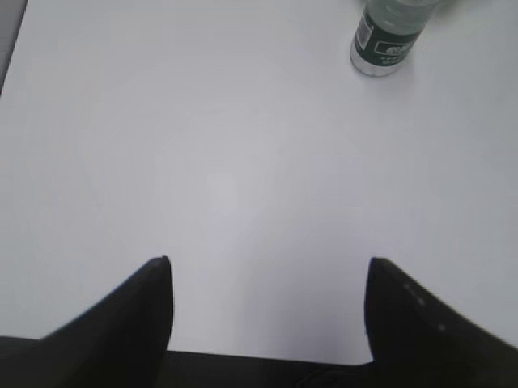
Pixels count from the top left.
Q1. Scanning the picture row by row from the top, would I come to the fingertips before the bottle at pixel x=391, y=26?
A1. no

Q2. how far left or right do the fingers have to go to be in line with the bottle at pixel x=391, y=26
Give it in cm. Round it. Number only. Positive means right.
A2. +11

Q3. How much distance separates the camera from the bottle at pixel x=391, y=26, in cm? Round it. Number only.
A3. 36

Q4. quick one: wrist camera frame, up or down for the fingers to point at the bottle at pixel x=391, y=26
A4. up

